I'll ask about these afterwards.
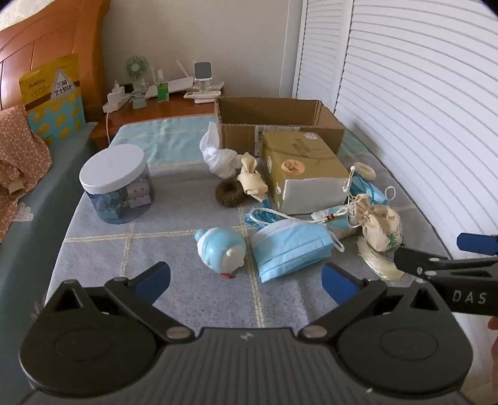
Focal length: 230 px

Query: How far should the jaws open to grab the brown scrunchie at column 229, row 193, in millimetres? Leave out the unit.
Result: 40
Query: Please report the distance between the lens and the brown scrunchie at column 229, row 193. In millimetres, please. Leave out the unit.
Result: 321
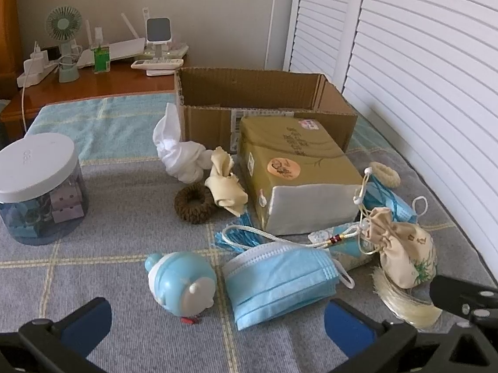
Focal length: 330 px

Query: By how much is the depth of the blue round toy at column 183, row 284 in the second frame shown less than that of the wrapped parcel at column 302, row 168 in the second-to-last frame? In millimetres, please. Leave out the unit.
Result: 66
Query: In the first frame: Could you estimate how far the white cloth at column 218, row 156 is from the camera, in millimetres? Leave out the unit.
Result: 316
